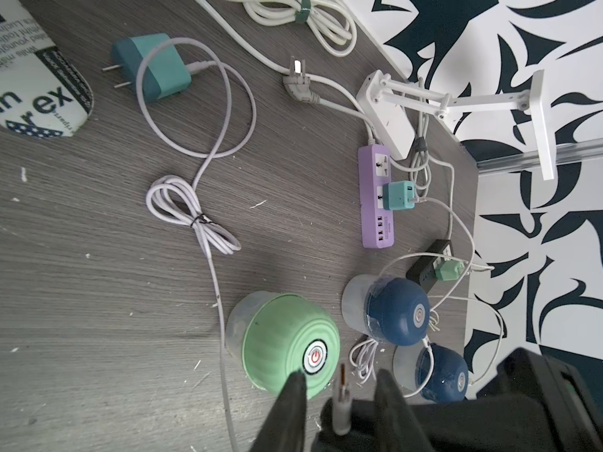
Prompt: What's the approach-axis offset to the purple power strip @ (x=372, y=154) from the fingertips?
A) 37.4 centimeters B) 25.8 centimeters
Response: A

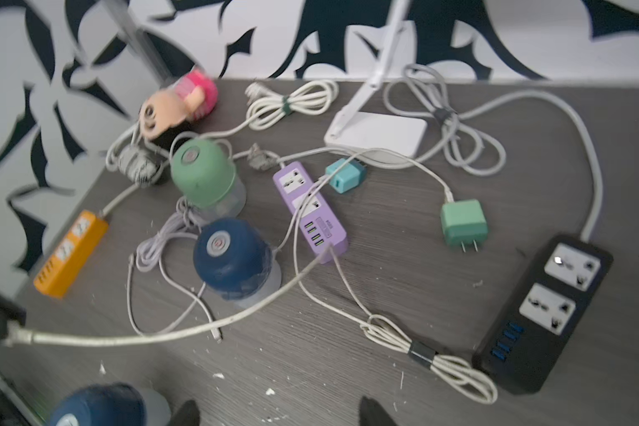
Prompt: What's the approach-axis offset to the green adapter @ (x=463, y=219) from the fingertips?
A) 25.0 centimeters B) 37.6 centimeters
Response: A

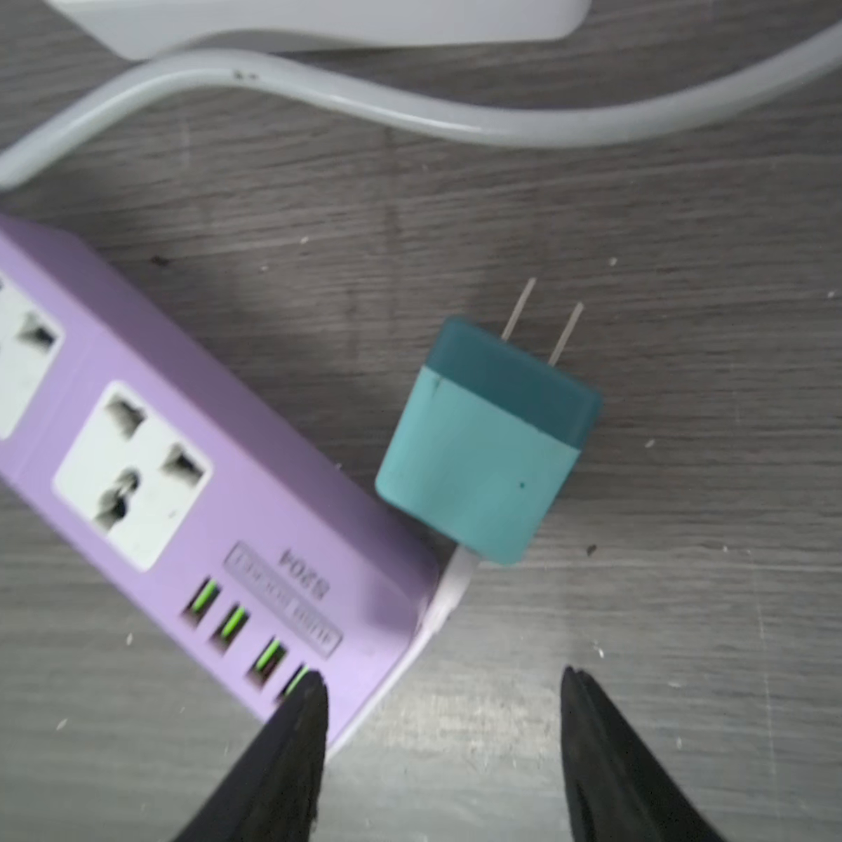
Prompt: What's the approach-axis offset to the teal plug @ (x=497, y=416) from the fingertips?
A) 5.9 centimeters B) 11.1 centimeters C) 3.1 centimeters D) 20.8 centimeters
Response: C

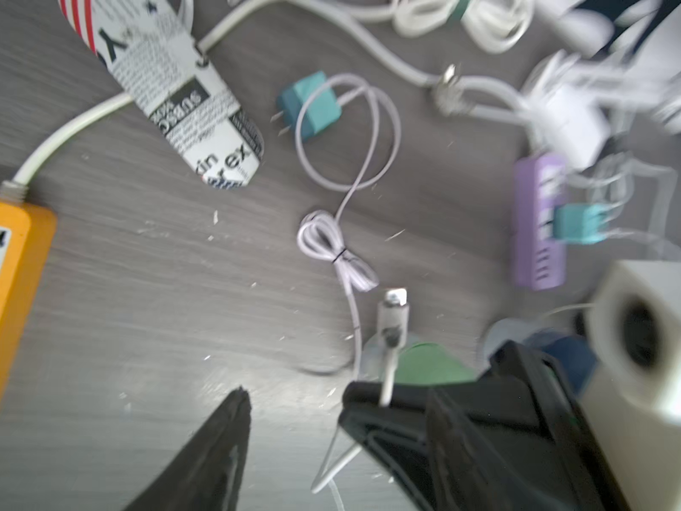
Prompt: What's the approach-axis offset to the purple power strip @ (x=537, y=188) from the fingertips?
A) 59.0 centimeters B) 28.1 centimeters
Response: B

